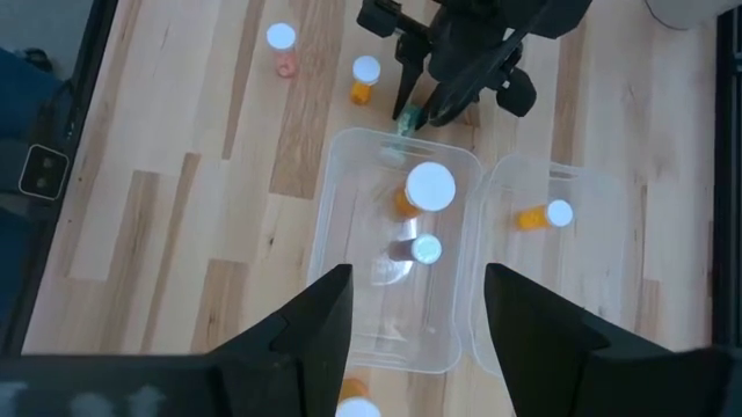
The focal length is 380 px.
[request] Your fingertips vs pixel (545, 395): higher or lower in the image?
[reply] Higher.
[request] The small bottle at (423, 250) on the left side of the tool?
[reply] No.
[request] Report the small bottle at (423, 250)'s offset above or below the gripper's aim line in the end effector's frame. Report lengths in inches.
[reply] Down 3.7 inches.
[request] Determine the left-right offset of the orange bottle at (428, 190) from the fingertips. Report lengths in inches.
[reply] Right 1.5 inches.
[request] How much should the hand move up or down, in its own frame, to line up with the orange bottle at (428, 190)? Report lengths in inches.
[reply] Down 1.8 inches.
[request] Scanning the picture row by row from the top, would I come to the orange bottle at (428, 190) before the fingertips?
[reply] Yes.
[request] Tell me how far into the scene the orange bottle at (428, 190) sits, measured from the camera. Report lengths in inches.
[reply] 13.2 inches.
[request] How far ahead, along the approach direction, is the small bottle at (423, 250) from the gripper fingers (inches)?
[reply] 8.0 inches.
